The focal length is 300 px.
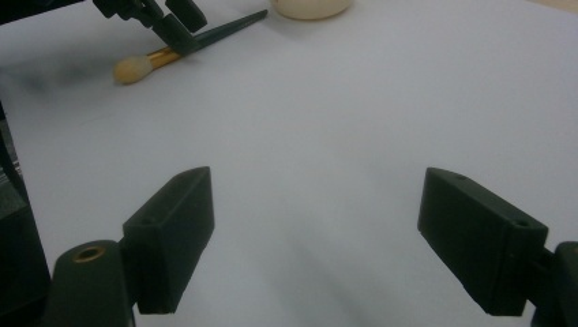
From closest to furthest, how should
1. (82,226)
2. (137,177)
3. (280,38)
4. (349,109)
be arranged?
(82,226)
(137,177)
(349,109)
(280,38)

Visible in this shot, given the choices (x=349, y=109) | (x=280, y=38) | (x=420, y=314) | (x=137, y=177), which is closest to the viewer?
(x=420, y=314)

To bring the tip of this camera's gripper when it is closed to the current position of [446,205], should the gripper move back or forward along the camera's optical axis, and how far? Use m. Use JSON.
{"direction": "back", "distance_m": 0.026}

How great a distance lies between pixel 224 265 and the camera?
16.6 centimetres

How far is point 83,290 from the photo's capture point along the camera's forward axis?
5.3 cm

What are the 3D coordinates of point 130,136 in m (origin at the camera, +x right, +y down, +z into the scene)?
(-0.126, -0.021, 0.236)

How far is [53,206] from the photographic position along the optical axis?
19.8cm

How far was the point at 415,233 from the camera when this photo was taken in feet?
0.558

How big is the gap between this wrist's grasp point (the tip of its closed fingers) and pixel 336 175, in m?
0.090

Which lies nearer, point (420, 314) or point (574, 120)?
point (420, 314)

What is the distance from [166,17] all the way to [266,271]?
0.793 ft

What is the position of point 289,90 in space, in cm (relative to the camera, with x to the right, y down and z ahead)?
(0.1, -6.4, 25.9)

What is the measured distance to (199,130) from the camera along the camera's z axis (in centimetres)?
23.6

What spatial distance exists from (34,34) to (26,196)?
26.0 centimetres

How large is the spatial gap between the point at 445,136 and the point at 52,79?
0.364m

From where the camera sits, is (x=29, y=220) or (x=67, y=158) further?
(x=67, y=158)

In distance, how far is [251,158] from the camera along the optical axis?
21.3cm

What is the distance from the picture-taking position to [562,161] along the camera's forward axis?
19.4cm

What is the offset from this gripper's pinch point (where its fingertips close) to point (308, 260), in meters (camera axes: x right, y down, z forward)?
(0.002, 0.048, 0.052)

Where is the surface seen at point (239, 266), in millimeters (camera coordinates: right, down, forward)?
(-27, 57, 165)

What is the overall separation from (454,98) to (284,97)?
0.139 metres

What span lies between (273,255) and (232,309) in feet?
0.114

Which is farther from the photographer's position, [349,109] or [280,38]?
[280,38]

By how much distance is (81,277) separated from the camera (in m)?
0.056

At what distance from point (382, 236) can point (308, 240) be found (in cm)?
4.2

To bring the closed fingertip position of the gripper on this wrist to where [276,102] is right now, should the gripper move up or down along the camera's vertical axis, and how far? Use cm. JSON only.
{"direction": "up", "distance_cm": 5.8}

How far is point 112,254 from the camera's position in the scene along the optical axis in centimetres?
6.3
